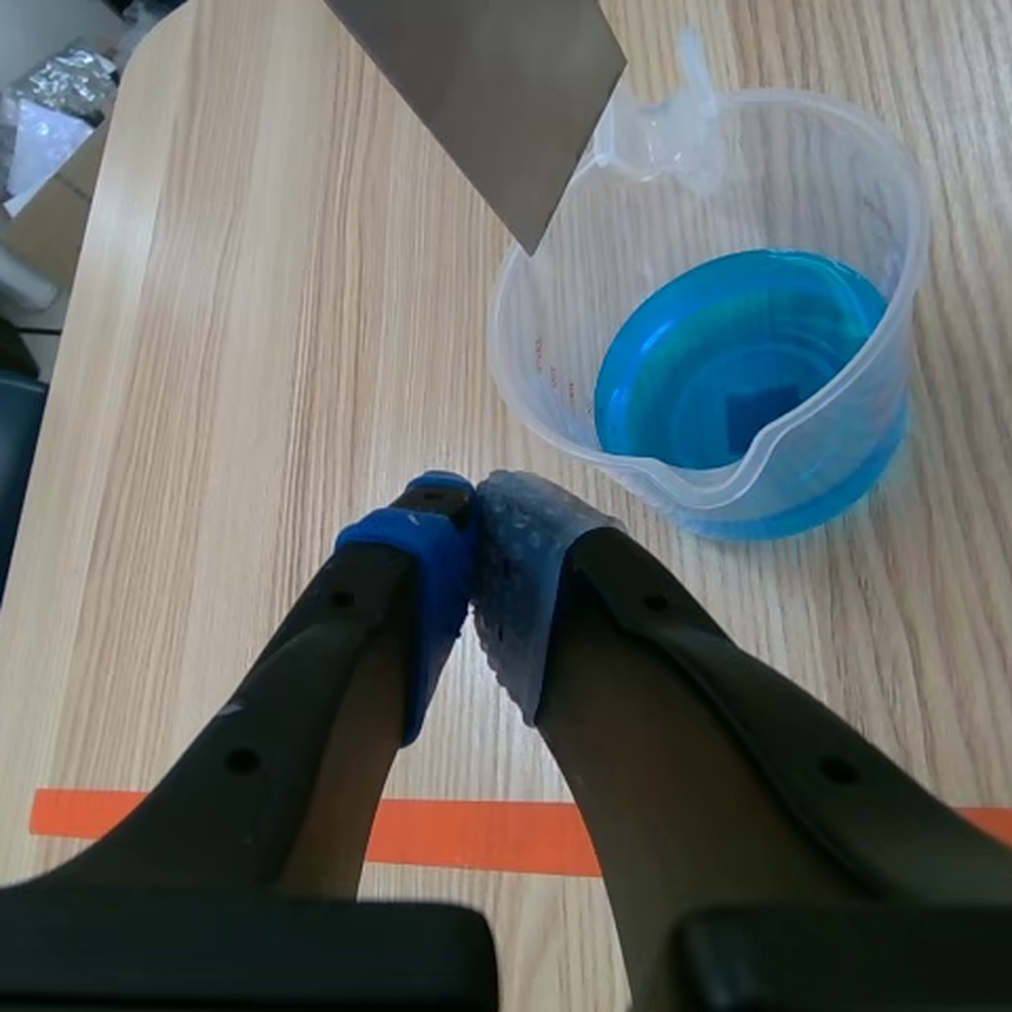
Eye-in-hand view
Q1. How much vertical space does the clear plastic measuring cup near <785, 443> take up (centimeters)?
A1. 8.7 cm

